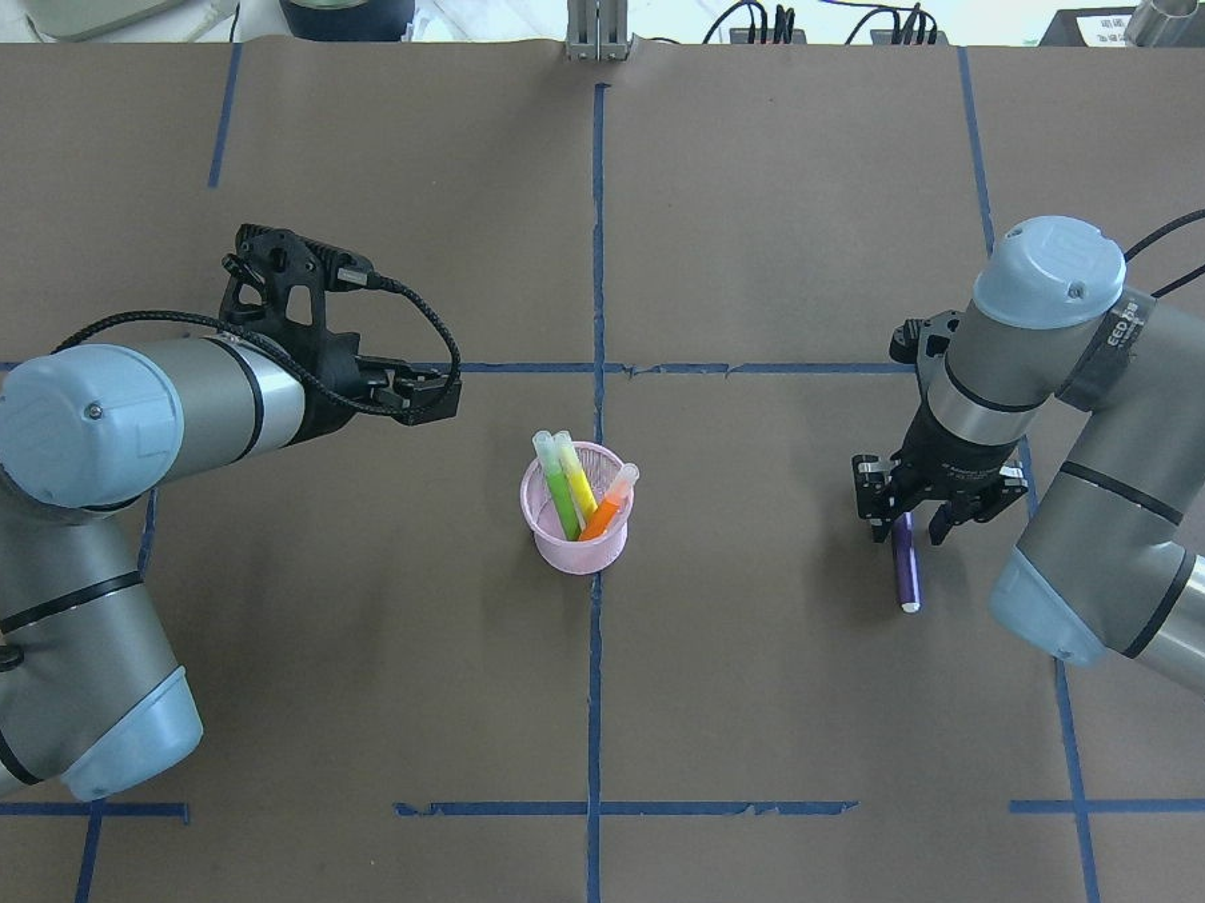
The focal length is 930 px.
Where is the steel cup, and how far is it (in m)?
(1154, 23), 1.074 m
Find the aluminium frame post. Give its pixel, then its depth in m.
(597, 30), 0.994 m
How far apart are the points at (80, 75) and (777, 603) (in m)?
0.936
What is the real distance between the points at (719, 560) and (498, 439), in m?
0.233
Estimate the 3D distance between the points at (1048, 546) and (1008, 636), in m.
0.272
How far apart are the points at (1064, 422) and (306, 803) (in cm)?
75.9
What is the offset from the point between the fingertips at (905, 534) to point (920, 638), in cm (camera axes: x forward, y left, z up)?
-2.2, -0.6, -8.9
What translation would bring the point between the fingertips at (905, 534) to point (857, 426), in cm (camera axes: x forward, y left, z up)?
4.9, 3.0, 9.9
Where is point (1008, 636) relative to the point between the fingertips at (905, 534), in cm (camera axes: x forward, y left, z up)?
-2.1, -8.3, -8.8
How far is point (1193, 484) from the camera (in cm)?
55.1
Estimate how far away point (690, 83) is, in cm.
102.4
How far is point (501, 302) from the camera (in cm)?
92.8
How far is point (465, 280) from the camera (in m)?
0.933
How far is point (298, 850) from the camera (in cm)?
74.1
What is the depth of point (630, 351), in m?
0.904
